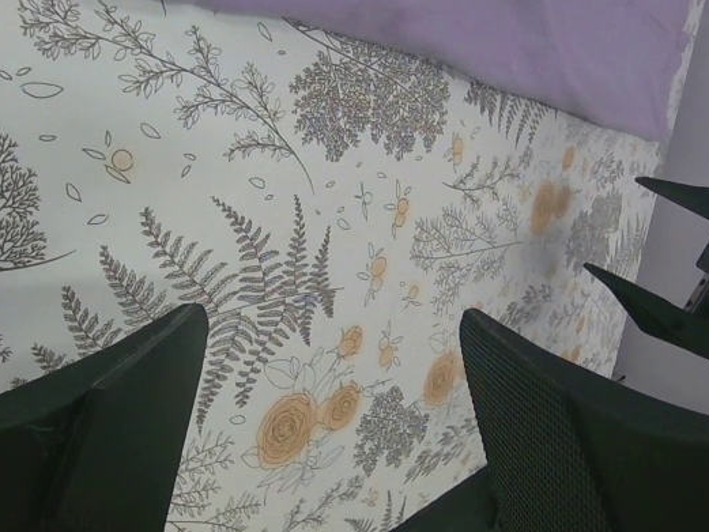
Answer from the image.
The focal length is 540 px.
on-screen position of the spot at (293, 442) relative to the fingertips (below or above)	below
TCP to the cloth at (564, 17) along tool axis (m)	0.30
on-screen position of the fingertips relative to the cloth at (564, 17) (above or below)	below
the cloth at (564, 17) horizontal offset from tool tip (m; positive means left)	-0.17
